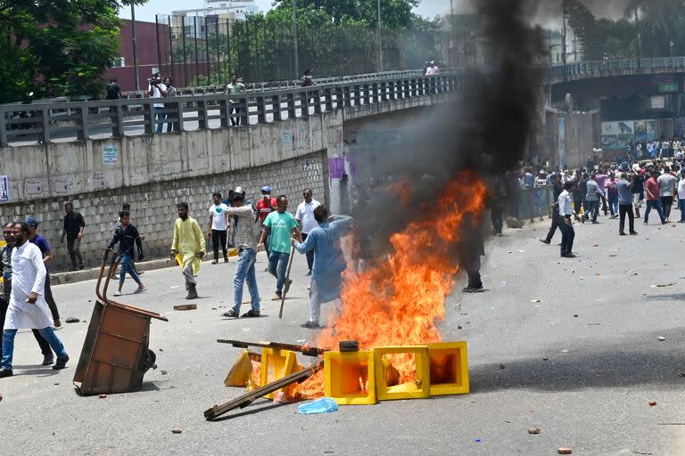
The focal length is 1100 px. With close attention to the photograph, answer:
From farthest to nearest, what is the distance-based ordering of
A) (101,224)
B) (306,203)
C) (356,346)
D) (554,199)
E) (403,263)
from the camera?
1. (554,199)
2. (101,224)
3. (306,203)
4. (403,263)
5. (356,346)

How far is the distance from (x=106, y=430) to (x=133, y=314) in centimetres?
161

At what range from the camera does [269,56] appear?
5134 centimetres

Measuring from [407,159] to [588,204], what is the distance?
22219mm

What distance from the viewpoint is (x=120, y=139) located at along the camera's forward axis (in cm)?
2464

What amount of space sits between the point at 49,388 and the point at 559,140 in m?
27.2

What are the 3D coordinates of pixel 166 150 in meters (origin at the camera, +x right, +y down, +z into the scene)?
(-4.18, -1.83, 26.19)

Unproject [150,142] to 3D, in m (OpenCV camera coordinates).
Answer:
(-4.46, -2.00, 25.61)

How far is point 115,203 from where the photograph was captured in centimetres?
2472

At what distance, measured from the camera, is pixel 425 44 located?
2462cm

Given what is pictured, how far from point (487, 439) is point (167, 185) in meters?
19.7

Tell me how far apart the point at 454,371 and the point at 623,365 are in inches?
72.6

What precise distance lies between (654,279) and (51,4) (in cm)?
2473

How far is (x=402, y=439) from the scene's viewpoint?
7.66 metres

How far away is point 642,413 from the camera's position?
819 centimetres

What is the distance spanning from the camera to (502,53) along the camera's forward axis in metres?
11.9

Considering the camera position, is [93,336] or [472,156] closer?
[93,336]

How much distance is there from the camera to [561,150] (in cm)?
4097

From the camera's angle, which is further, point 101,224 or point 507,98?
point 101,224

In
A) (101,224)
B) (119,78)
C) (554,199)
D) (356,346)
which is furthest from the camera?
(119,78)

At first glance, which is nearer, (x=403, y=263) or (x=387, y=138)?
(x=403, y=263)

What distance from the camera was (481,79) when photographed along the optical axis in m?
12.0

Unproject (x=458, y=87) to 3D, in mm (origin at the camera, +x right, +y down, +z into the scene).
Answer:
(1314, -1586, 12469)
